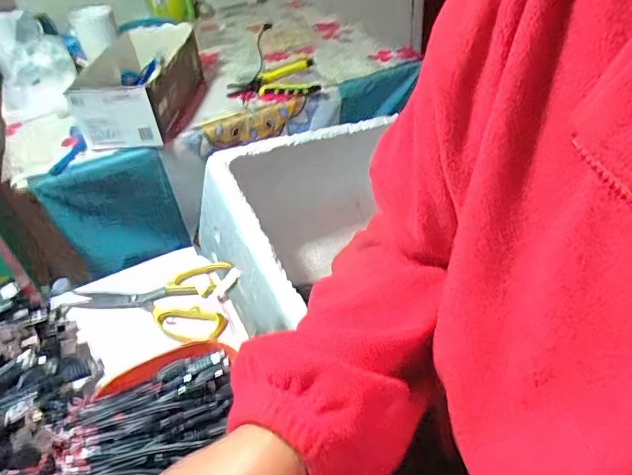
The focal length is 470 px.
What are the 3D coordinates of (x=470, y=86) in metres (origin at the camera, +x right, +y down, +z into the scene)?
(0.079, -0.078, 0.244)

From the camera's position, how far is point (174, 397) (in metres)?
0.378

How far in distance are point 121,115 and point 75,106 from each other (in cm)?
6.3

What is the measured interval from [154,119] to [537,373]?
0.592 metres

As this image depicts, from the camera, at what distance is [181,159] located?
0.744 meters

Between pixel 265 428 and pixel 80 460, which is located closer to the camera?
pixel 265 428

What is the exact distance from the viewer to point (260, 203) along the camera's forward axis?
74.2 centimetres

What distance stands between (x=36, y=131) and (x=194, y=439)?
0.682 meters

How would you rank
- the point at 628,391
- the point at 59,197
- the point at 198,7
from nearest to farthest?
1. the point at 628,391
2. the point at 59,197
3. the point at 198,7

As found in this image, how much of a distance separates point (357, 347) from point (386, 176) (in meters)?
0.126

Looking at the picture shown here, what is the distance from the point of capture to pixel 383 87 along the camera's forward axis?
0.868 meters

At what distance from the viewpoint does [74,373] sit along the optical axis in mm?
415

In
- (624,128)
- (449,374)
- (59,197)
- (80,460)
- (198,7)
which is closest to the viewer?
(624,128)

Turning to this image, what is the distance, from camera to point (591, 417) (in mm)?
211

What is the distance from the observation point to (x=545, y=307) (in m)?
0.228

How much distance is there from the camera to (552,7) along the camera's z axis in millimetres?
208

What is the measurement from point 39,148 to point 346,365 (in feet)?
2.583

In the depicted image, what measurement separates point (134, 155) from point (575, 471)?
0.679 metres

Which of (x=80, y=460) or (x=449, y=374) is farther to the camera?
(x=80, y=460)

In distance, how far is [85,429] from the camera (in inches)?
14.32

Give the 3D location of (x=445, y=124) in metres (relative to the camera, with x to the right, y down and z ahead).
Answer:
(0.068, -0.059, 0.250)

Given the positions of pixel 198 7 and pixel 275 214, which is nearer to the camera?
pixel 275 214

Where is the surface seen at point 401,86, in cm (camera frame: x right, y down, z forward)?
(16.1, -28.3, 88.9)
